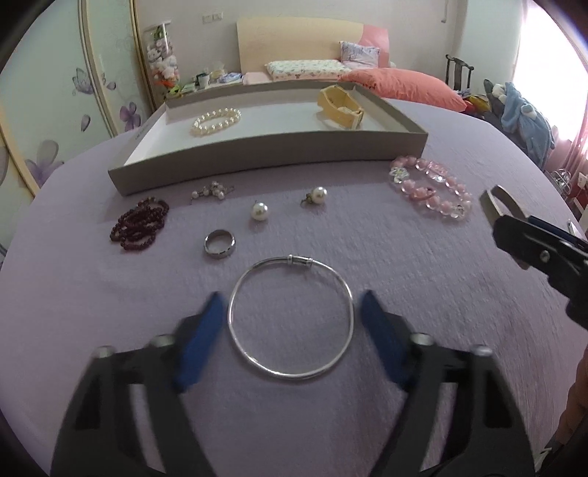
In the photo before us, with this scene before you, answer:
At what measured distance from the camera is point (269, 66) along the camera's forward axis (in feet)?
4.765

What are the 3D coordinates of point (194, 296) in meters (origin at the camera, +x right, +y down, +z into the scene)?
(-0.059, 0.034, 0.122)

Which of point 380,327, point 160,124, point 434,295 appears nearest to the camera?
point 380,327

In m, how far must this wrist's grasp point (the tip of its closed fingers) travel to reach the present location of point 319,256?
0.031

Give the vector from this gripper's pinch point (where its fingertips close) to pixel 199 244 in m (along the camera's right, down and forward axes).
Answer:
(-0.064, -0.032, 0.015)

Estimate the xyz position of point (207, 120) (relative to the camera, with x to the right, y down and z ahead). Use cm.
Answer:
(-12.1, -16.9, 27.2)

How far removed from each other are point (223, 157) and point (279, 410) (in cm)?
18.4

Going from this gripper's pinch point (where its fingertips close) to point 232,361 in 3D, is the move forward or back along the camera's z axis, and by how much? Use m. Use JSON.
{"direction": "back", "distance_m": 0.030}

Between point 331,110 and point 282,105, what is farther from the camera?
point 282,105

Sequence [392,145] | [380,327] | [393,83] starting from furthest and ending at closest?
1. [393,83]
2. [392,145]
3. [380,327]

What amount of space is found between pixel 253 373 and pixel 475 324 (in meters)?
0.141

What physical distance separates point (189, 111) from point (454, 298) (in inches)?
15.92

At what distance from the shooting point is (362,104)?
30.3 cm

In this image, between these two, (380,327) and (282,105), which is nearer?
(380,327)

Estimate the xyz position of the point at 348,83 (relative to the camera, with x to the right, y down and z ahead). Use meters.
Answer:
(0.095, -0.266, 0.308)

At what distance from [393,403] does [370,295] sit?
0.201ft

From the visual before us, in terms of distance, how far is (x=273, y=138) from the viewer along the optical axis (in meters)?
0.170

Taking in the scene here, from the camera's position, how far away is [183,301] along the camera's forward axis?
4.72 inches

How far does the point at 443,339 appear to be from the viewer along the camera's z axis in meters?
0.102

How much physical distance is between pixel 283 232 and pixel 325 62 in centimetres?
204.6

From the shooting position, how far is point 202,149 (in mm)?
165

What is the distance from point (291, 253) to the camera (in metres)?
0.141

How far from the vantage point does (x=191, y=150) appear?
16.3 cm

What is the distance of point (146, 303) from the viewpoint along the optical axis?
0.117 m

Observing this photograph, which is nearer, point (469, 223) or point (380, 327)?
point (380, 327)

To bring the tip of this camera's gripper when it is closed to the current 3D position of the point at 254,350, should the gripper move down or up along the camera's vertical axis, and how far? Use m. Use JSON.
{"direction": "down", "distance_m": 0.022}

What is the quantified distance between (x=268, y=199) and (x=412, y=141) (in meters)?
0.155
